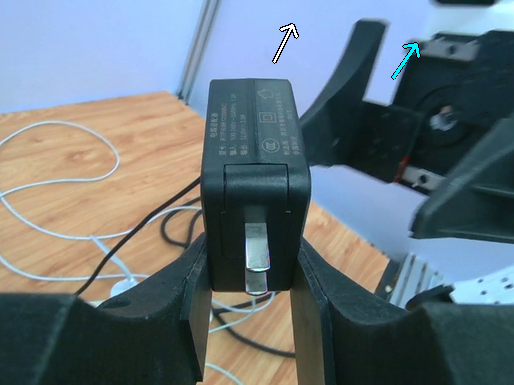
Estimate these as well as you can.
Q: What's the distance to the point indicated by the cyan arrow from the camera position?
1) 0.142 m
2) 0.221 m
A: 2) 0.221 m
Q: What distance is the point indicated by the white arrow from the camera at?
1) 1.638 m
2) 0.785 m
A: 2) 0.785 m
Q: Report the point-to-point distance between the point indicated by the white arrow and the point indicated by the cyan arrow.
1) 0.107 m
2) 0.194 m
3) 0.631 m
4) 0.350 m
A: 3) 0.631 m
